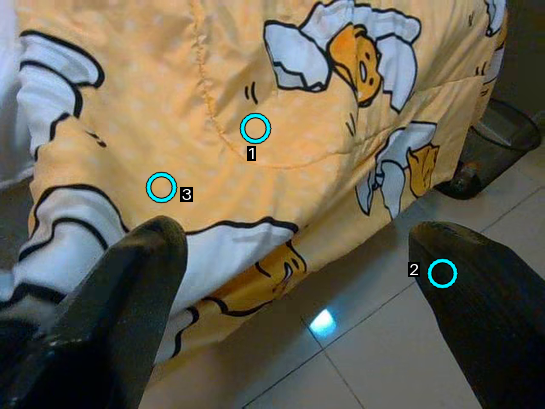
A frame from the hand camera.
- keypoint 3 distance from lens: 29.0 centimetres
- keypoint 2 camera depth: 8.5 centimetres
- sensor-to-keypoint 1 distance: 37.1 centimetres
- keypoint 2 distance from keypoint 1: 30.8 centimetres
